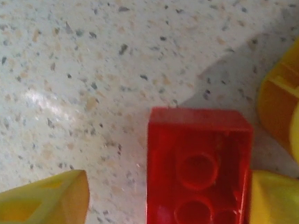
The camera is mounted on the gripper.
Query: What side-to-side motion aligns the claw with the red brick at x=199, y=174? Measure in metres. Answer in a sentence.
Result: The lateral shift required before the jaws line up with the red brick at x=199, y=174 is 0.010 m right.
